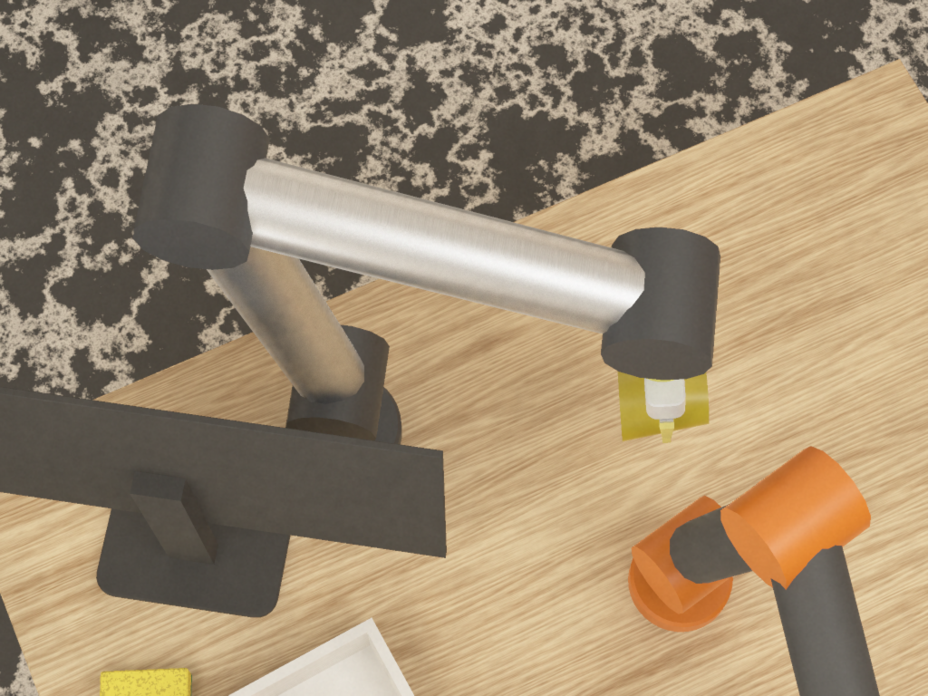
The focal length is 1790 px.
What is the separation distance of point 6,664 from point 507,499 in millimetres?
995

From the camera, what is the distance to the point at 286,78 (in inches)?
122.87

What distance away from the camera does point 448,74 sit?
312.3cm

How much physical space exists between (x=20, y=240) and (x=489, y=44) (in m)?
0.877

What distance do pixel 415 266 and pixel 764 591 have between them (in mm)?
758

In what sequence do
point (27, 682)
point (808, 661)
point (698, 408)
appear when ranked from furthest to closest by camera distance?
point (27, 682), point (698, 408), point (808, 661)

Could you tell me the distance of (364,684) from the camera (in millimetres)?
2093

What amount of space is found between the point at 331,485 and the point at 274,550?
0.333 m

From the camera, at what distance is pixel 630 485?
2.184 m

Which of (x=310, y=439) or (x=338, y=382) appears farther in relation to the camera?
(x=338, y=382)

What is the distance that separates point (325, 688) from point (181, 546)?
0.236 m

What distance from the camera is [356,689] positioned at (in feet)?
6.860

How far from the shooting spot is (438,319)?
2.263 m

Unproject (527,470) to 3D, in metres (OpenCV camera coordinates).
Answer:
(0.078, 0.150, 2.191)

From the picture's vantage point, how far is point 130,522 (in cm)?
215.7

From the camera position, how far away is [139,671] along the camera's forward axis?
2.068m

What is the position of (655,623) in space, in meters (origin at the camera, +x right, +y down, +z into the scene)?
(0.226, 0.324, 2.108)

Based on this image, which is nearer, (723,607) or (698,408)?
(698,408)

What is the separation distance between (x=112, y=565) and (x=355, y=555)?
0.290 metres

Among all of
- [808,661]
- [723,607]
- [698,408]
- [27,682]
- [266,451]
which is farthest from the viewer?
[27,682]

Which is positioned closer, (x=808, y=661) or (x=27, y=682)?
(x=808, y=661)

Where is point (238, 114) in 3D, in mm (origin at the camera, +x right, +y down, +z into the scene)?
(-199, -206, 1576)

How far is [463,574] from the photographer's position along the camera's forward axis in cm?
214.4
